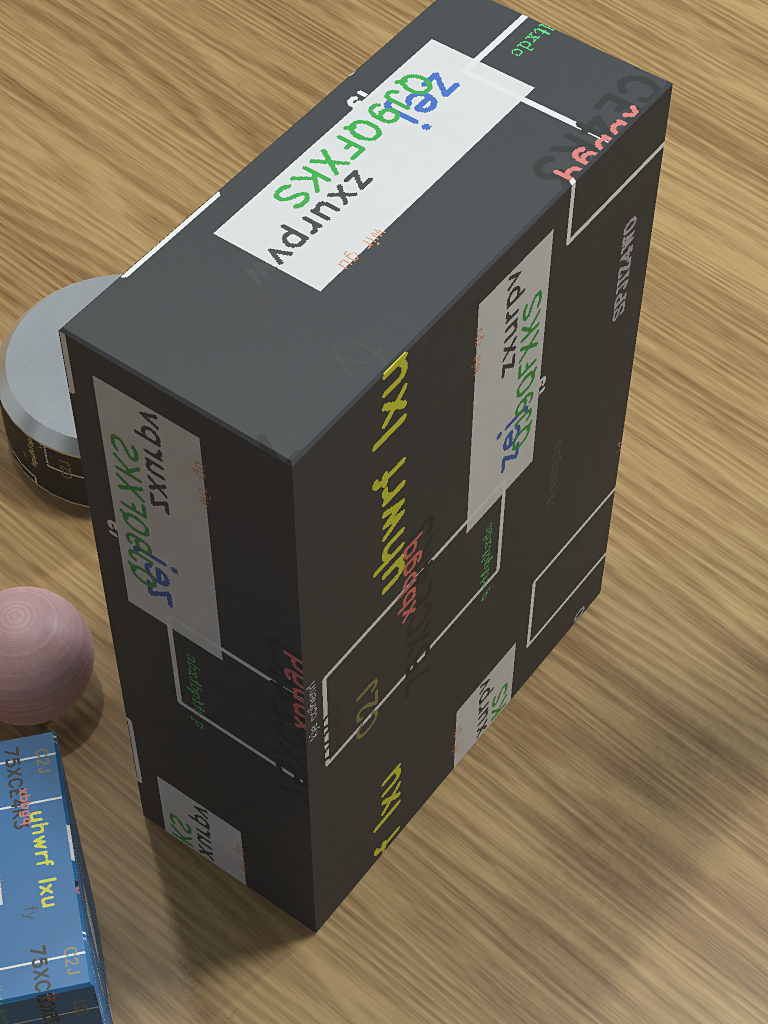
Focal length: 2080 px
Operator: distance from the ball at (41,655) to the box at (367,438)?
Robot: around 19.6 cm
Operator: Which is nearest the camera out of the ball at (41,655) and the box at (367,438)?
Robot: the box
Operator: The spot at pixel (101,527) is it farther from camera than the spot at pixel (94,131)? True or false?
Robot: false
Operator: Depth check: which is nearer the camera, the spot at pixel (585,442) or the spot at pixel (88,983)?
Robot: the spot at pixel (88,983)
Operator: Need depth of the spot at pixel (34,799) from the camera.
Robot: around 52.6 cm
